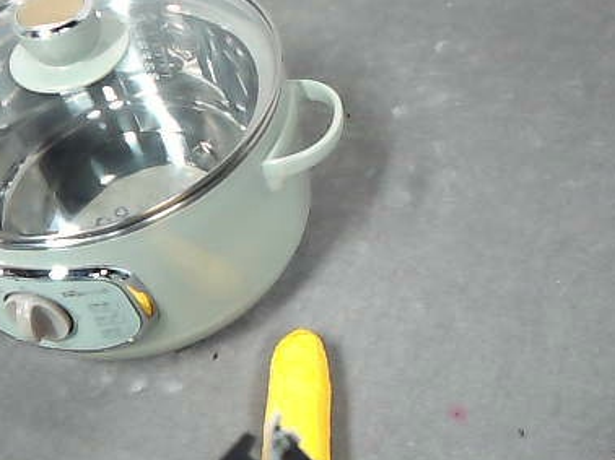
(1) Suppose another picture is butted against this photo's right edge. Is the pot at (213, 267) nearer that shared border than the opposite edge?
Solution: No.
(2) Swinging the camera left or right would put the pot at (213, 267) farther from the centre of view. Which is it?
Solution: Right.
